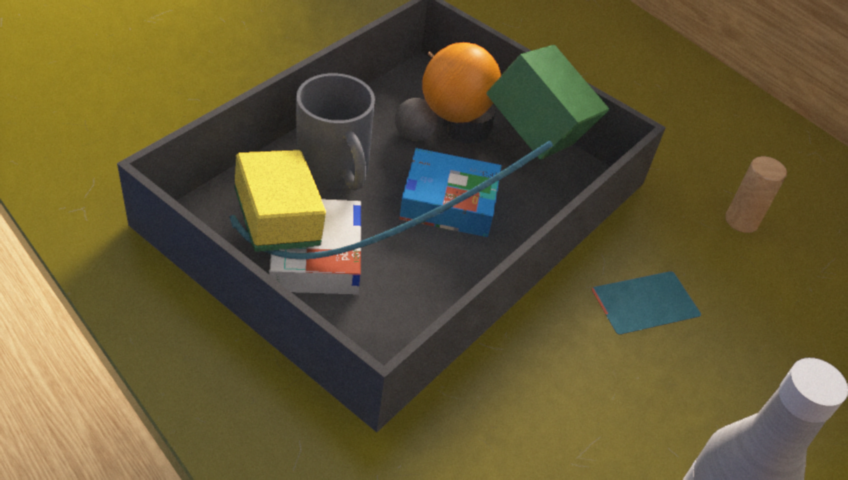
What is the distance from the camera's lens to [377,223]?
0.847m

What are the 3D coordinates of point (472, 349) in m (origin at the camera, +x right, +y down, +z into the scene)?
(0.040, 0.091, 0.765)

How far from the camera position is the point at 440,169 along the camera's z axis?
2.830ft

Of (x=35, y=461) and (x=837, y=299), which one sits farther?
(x=35, y=461)

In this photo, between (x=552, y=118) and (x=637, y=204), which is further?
(x=637, y=204)

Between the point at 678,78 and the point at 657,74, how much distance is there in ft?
0.080

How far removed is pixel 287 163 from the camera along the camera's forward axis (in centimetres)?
79.3

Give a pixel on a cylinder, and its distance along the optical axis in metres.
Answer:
(755, 194), 0.862 metres

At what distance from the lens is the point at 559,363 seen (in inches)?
30.14

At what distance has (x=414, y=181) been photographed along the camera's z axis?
0.848 metres

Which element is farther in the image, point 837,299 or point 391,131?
point 391,131

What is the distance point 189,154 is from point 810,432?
555 millimetres

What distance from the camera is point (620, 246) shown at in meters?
0.866

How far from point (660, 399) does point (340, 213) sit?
314 millimetres

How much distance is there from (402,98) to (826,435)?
0.520m

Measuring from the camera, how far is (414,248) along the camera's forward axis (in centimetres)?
83.1

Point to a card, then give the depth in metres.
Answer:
(645, 302), 0.821 metres

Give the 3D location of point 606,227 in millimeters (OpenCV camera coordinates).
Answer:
(175, -12, 881)

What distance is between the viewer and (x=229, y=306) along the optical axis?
29.98 inches
